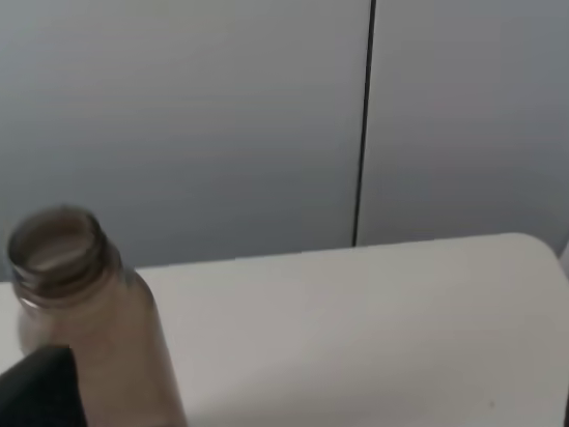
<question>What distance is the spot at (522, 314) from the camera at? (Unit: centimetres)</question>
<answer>roughly 53.7 cm</answer>
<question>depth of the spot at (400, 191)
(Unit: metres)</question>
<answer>roughly 0.714 m</answer>
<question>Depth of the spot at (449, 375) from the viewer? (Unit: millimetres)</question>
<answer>roughly 494 mm</answer>
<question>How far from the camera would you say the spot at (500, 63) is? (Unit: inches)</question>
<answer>roughly 23.1 in</answer>
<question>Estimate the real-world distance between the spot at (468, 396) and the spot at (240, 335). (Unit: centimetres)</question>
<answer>roughly 18.6 cm</answer>
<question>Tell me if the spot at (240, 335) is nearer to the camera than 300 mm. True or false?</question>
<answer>false</answer>
